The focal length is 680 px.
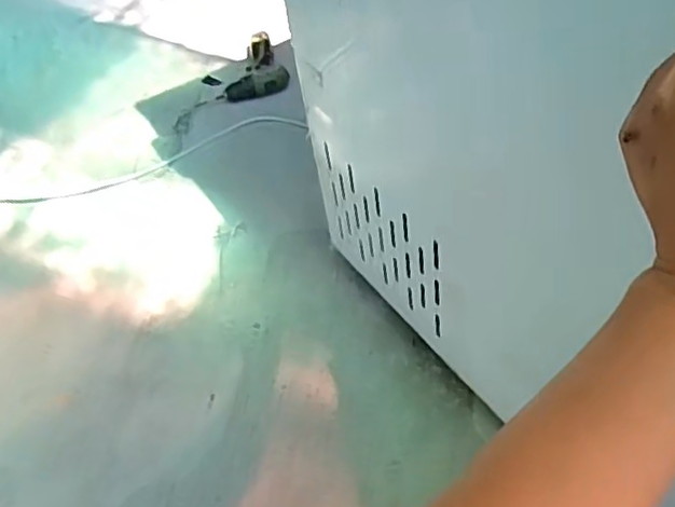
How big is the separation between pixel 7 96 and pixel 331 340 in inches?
37.74

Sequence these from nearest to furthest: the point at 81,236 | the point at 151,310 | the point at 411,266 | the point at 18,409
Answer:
the point at 411,266 < the point at 18,409 < the point at 151,310 < the point at 81,236

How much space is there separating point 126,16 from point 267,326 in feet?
3.182

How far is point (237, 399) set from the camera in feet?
3.249

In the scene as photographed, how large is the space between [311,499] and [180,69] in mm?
1003

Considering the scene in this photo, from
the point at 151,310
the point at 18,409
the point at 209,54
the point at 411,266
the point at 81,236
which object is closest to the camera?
the point at 411,266

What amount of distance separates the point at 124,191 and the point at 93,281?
8.47 inches

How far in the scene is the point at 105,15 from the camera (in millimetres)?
1640

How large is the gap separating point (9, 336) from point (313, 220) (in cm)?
51.9

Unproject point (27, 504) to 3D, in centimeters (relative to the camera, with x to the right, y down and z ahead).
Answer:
(-41.6, 33.6, 91.4)

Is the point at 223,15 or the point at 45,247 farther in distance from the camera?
the point at 223,15

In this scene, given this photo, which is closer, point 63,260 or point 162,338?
point 162,338

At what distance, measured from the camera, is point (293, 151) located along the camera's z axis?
129.4cm

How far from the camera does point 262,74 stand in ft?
4.695

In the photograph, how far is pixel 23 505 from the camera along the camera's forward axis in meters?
0.911

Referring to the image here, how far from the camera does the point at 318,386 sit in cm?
98.7

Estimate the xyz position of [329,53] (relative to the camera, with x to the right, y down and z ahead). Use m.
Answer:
(-0.009, -0.231, 0.785)

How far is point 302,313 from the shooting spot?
1.074 m

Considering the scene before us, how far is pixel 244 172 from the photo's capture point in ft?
4.233

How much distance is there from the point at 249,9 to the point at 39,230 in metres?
0.751

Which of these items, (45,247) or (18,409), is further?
(45,247)

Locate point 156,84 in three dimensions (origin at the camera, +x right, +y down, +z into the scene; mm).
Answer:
(-390, -365, 1471)

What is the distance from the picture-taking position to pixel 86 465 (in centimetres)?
94.5
